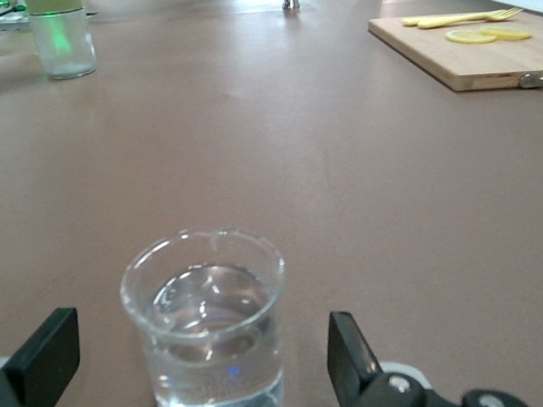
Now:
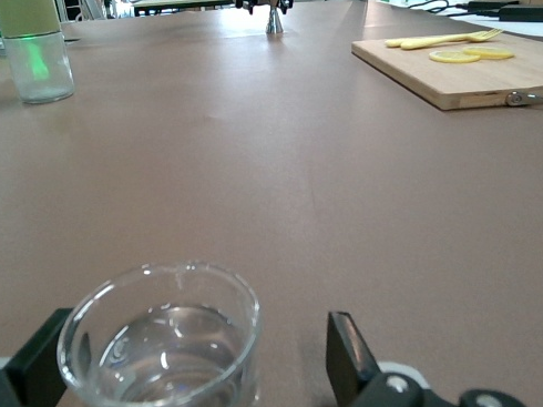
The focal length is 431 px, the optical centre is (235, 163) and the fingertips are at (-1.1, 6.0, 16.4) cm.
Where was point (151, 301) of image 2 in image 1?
[191, 260]
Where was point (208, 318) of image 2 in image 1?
[240, 276]
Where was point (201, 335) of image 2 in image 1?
[234, 291]
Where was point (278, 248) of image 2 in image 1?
[295, 220]
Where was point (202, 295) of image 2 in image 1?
[234, 256]
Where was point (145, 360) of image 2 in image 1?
[184, 310]
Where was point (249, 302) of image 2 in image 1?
[275, 262]
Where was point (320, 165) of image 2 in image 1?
[335, 144]
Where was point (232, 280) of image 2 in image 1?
[259, 243]
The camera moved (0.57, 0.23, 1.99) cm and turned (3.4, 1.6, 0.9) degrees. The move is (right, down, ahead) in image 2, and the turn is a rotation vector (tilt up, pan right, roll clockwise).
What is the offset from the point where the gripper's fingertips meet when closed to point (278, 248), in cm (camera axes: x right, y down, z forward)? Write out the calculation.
Match in image 1: (295, 220)
Lens distortion: small
Corrected for the turn = (295, 220) rotated by (-3.4, -1.6, -0.9) degrees = (284, 245)
Shift in x = 284 - 278 = 6 px, too small to triangulate
Depth ≈ 22.9 cm
Right of the camera = (x - centre x) × depth / focal length = (278 - 235) × 22.9 / 431 = 2.3 cm
Down from the camera = (y - centre y) × depth / focal length = (248 - 163) × 22.9 / 431 = 4.5 cm
Offset = (right, down, depth) - fingertips = (2.3, 4.5, 22.9) - (-1.1, 6.0, 16.4) = (3.4, -1.5, 6.5) cm
Between the fingers? no
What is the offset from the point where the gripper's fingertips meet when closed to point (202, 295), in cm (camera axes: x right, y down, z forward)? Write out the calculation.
Match in image 1: (234, 256)
Lens distortion: small, but the parallax is too slight for a reliable depth
Depth ≈ 18.1 cm
Right of the camera = (x - centre x) × depth / focal length = (202 - 235) × 18.1 / 431 = -1.4 cm
Down from the camera = (y - centre y) × depth / focal length = (295 - 163) × 18.1 / 431 = 5.5 cm
Offset = (right, down, depth) - fingertips = (-1.4, 5.5, 18.1) - (-1.1, 6.0, 16.4) = (-0.3, -0.5, 1.7) cm
Between the fingers? no
